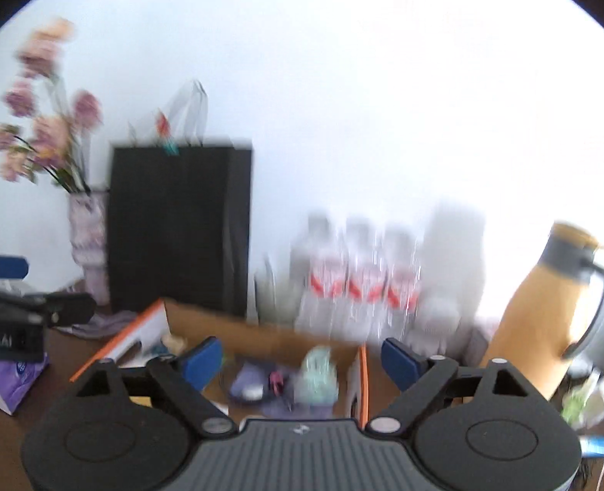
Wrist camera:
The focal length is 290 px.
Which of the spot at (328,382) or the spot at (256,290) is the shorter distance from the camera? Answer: the spot at (328,382)
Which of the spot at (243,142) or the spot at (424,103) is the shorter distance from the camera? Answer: the spot at (424,103)
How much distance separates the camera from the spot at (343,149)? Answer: 43.8 cm
